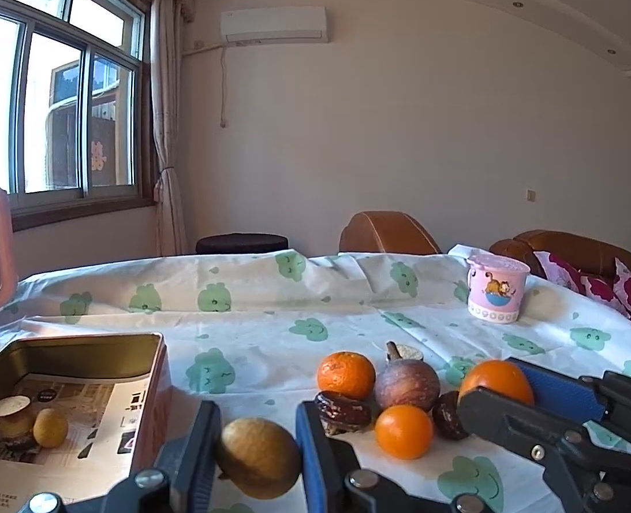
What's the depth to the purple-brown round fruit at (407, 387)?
8.8 in
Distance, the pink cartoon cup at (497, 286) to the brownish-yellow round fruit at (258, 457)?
18.4 in
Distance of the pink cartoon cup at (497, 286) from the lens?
18.1 in
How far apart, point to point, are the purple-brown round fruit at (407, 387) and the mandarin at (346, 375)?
1.9 in
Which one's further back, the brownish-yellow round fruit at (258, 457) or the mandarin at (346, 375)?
the mandarin
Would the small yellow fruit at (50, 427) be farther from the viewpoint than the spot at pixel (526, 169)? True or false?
false
